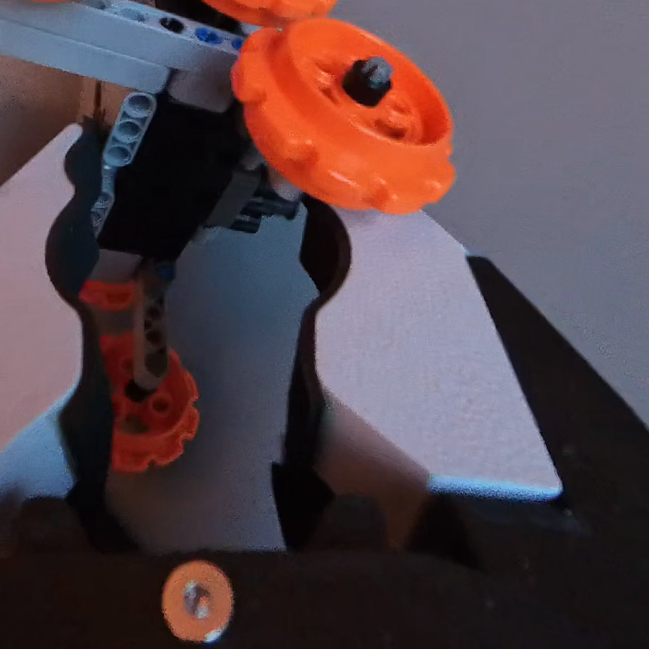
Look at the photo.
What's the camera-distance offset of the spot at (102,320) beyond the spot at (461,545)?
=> 12.4 cm
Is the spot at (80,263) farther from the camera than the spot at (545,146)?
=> no
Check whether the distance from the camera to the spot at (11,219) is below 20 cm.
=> yes
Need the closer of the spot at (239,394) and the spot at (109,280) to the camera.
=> the spot at (109,280)
